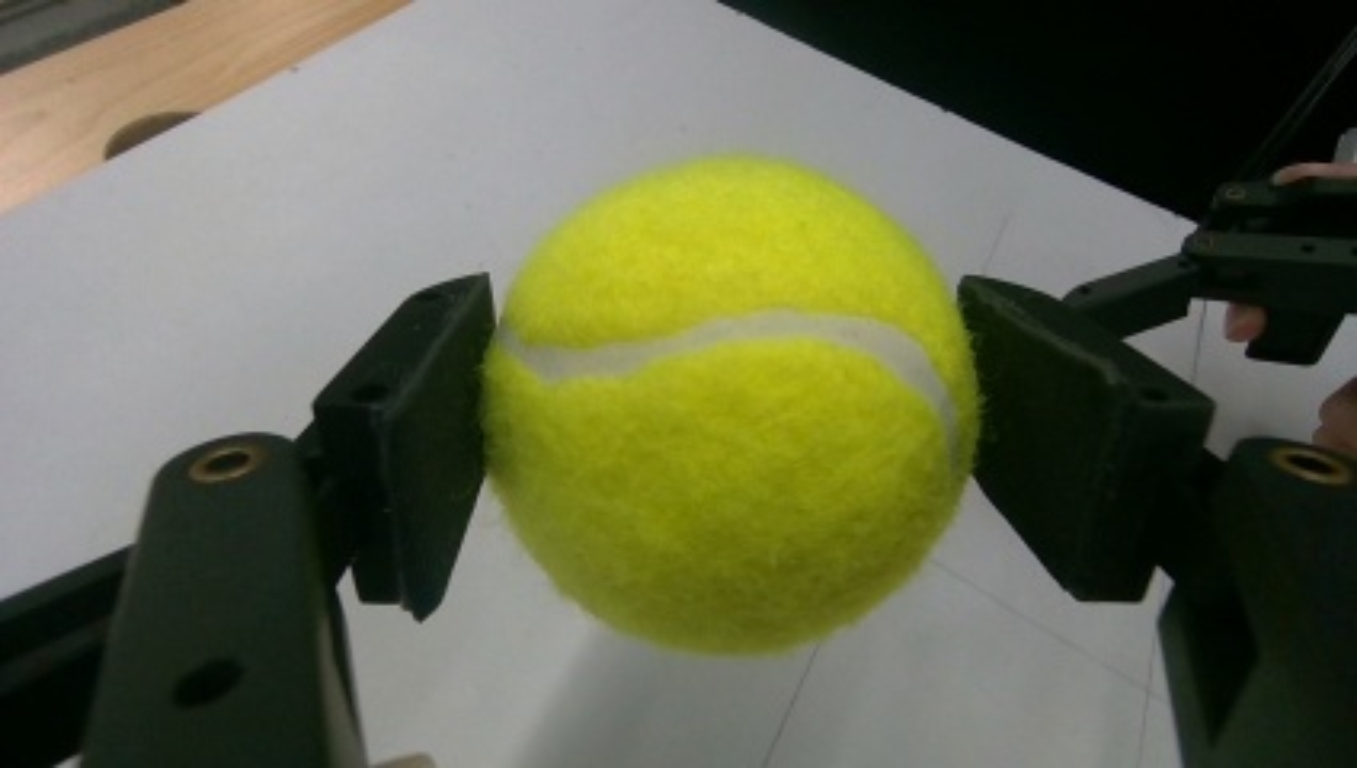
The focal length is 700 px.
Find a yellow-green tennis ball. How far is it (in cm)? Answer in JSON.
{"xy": [731, 408], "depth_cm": 7.9}
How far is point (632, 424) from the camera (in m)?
0.082
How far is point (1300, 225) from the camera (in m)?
0.204
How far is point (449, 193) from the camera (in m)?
0.274
